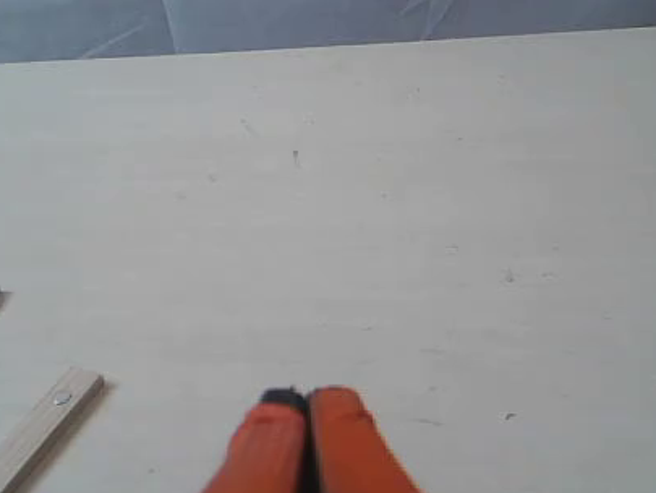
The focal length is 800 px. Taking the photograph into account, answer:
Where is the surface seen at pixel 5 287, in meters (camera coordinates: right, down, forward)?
(-0.177, 0.023, 0.439)

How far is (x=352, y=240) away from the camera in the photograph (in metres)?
0.444

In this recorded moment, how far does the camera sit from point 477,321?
0.384m

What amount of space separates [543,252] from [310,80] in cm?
26.7

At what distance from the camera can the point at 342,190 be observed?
48.6 centimetres

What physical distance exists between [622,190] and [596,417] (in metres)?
0.172

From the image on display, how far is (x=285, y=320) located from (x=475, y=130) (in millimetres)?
212

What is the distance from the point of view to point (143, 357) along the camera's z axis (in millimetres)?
385

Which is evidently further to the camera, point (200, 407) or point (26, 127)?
point (26, 127)

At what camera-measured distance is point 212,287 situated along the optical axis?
42.1 cm

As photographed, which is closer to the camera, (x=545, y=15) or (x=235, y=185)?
(x=235, y=185)

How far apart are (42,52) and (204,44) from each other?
0.585ft

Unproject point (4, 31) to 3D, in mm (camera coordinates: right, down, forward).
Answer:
(-337, -223, 826)

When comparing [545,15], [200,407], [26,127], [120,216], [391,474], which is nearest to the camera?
[391,474]

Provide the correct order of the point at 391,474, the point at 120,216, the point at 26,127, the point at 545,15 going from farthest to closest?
the point at 545,15
the point at 26,127
the point at 120,216
the point at 391,474

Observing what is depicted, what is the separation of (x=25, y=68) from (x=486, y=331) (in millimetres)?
497

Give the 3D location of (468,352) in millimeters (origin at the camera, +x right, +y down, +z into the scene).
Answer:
(64, 49, 368)

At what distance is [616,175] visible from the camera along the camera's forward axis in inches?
18.58

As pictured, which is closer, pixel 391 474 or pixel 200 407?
pixel 391 474

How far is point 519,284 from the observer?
402mm

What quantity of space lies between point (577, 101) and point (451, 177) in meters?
0.129

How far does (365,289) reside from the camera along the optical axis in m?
0.410

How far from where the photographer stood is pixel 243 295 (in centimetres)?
41.4
